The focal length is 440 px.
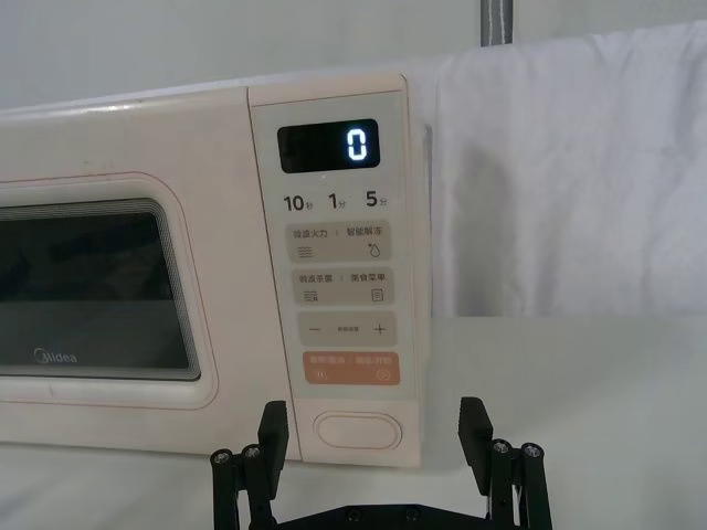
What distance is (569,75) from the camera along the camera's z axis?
1.582 ft

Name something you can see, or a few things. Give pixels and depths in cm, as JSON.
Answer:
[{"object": "wide oval button", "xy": [356, 428], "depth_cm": 27.6}, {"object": "orange key", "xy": [351, 368], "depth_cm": 26.1}]

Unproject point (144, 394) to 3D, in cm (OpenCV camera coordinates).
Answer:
(-14.4, 8.8, 29.8)

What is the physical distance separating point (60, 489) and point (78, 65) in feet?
2.27

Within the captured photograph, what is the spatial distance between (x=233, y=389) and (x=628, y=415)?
0.969 ft

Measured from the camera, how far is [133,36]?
2.247 feet

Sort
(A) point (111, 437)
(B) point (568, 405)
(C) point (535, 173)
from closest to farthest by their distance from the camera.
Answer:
1. (A) point (111, 437)
2. (B) point (568, 405)
3. (C) point (535, 173)

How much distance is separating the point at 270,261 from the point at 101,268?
0.12 metres

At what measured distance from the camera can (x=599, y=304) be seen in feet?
1.83

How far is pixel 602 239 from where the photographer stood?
21.01 inches

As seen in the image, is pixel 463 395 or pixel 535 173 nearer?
pixel 463 395

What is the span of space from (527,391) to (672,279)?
0.31 m

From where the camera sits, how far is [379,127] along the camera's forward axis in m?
0.21

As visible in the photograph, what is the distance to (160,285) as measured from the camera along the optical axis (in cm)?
27.2

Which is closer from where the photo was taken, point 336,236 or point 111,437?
point 336,236

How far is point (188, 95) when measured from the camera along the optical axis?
229 mm

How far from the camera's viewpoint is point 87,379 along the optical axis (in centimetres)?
30.9

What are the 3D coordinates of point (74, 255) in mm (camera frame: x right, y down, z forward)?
(-177, -8, 274)
